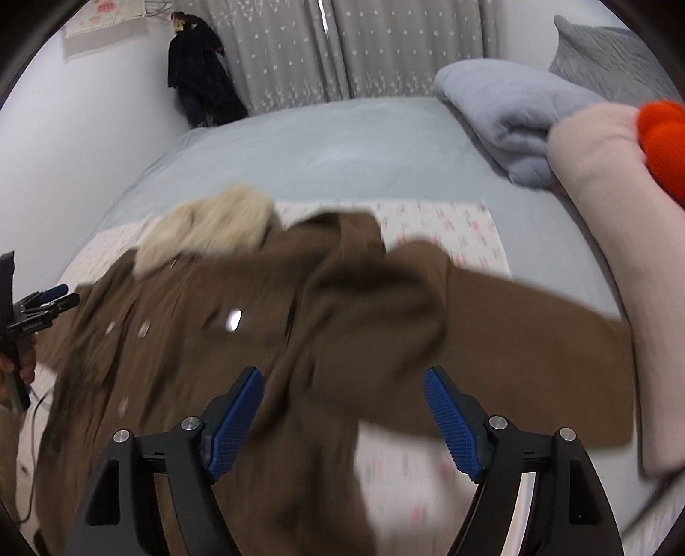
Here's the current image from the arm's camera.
I want to know how far the surface at (x=189, y=195) is from the camera. Report lengths in millimetres.
Answer:
538 millimeters.
depth from camera for the surface at (x=334, y=368)
Report lengths in millimetres.
Answer:
201 millimeters.
Pick the farther one: the surface at (x=451, y=354) or the surface at (x=290, y=310).
Answer:
The surface at (x=290, y=310).
From the camera, how far is the surface at (x=388, y=484) in millimetres?
Answer:
161 millimeters.
which one closer to camera, the surface at (x=538, y=357) or the surface at (x=462, y=103)?
Answer:
The surface at (x=538, y=357).
